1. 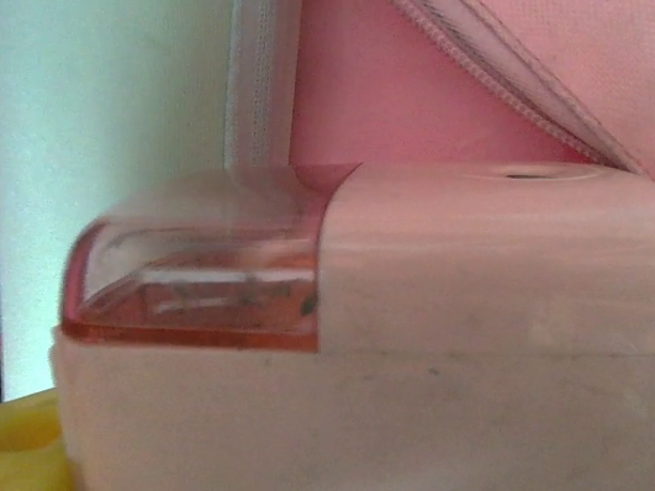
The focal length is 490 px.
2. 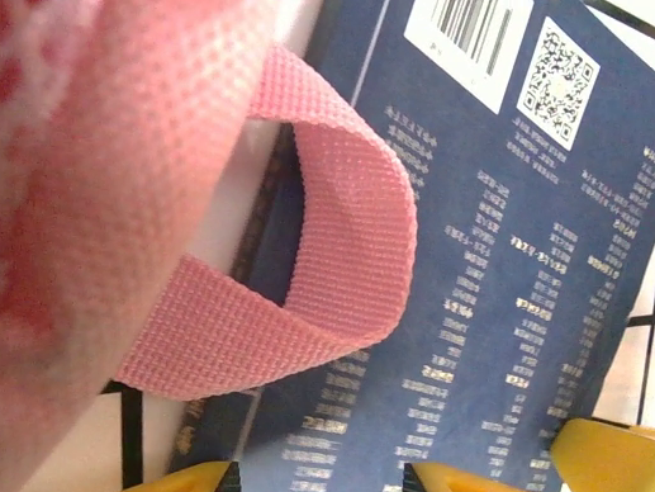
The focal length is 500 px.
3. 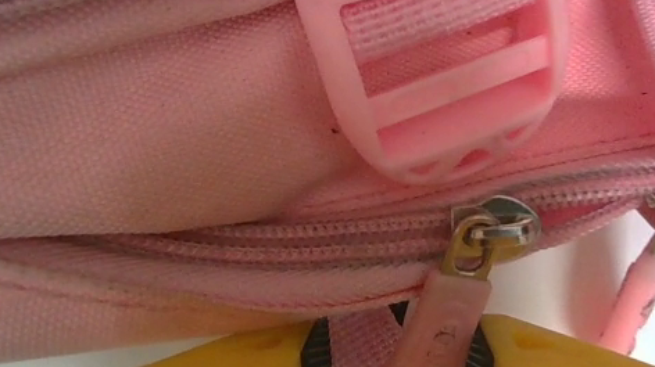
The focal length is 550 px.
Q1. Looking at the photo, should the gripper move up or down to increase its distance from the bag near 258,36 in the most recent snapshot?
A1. Down.

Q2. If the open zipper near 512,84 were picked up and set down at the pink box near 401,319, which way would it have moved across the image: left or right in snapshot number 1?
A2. Left.

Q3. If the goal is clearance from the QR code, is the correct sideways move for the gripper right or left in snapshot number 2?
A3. Left.

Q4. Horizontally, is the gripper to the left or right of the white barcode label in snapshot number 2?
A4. Left.

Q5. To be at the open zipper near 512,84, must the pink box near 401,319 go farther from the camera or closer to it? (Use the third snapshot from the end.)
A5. Farther.

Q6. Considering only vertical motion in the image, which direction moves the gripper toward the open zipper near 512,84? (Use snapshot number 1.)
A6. Up.

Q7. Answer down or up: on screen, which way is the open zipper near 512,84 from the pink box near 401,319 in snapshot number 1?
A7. Up.

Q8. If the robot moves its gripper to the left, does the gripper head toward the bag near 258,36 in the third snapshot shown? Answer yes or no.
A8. Yes.

